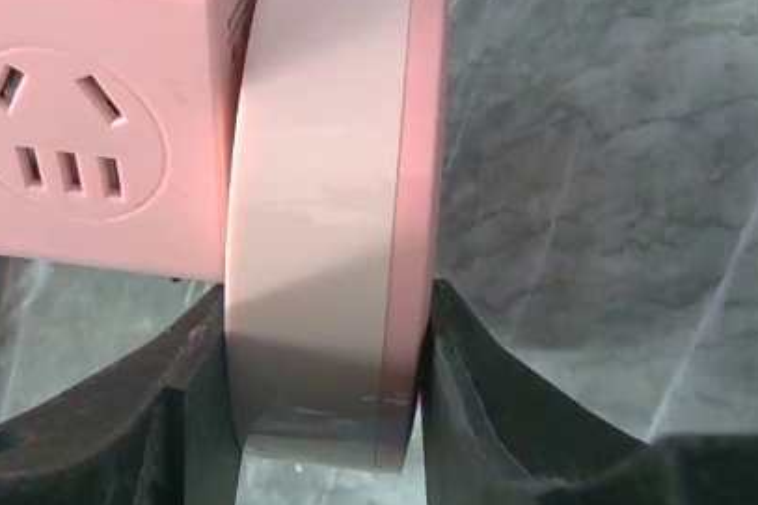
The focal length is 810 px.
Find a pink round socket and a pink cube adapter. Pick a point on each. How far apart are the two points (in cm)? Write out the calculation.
Pink round socket: at (338, 179), depth ≈ 11.1 cm
Pink cube adapter: at (47, 49), depth ≈ 10.9 cm
Gap in the image plane ≈ 4.3 cm
Depth gap = 11.1 - 10.9 = 0.2 cm
Distance = √(gap in the image plane² + depth gap²) = √(4.3² + 0.2²) = 4.3 cm
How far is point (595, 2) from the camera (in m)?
0.190
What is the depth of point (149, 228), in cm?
12.7
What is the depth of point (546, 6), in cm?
19.8
